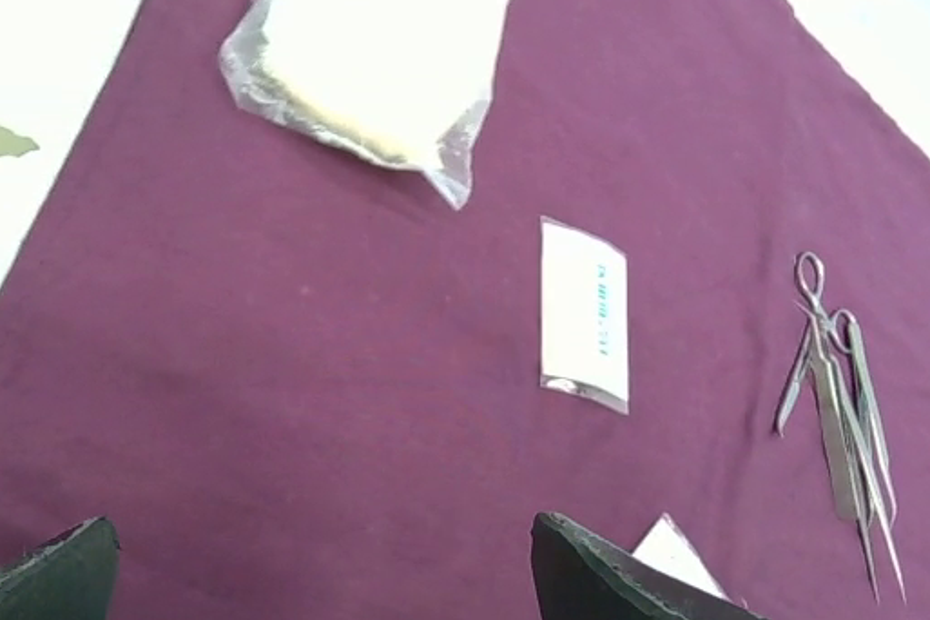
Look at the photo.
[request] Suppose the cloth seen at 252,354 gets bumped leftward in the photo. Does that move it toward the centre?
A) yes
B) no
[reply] B
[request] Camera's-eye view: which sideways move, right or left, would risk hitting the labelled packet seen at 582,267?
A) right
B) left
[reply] A
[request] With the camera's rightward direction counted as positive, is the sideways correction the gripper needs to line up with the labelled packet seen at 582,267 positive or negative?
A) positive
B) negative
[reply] A
